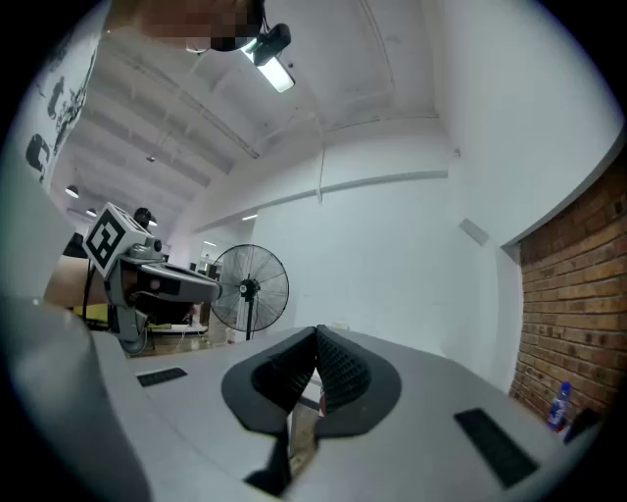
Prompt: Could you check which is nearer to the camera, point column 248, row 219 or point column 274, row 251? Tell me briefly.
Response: Looks like point column 274, row 251.

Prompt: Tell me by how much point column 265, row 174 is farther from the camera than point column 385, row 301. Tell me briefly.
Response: by 1.41m

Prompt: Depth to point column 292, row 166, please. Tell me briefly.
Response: Looks like 2.15m.

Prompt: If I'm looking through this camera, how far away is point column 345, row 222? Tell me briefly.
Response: Estimated at 1.48m.

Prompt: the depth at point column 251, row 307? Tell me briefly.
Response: Estimated at 1.44m.

